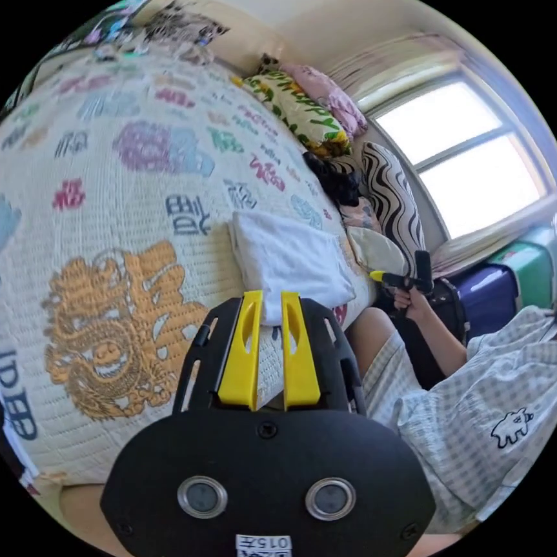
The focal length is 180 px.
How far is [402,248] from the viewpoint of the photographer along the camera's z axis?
2.392 ft

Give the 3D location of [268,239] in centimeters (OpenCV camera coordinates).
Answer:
(-1.5, -6.3, 29.0)

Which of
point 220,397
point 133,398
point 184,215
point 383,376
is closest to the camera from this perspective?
point 220,397

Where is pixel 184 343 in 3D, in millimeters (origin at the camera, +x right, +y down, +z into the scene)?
(-103, 71, 174)

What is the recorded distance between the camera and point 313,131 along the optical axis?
2.983ft

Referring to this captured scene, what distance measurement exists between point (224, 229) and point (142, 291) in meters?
0.155

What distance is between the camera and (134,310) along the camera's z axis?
0.495 ft

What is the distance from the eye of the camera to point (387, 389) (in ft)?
1.108

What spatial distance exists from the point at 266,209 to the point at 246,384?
1.191 ft

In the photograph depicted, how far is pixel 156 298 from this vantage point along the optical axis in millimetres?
172

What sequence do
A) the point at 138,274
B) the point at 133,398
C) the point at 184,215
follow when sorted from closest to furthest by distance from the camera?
1. the point at 133,398
2. the point at 138,274
3. the point at 184,215

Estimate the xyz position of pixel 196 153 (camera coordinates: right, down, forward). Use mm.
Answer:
(-158, -247, 286)

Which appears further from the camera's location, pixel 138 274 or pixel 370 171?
pixel 370 171

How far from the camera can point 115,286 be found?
0.143m

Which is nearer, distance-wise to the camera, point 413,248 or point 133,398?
point 133,398

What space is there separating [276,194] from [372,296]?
58.6 centimetres

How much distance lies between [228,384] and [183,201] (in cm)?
26.4

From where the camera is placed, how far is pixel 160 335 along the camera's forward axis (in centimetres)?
16.0

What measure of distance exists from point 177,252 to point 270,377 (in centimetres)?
20.7

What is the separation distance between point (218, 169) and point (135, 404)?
15.48 inches

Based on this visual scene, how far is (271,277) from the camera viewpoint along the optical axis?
267 mm

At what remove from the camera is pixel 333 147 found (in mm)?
1138

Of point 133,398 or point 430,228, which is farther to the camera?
point 430,228
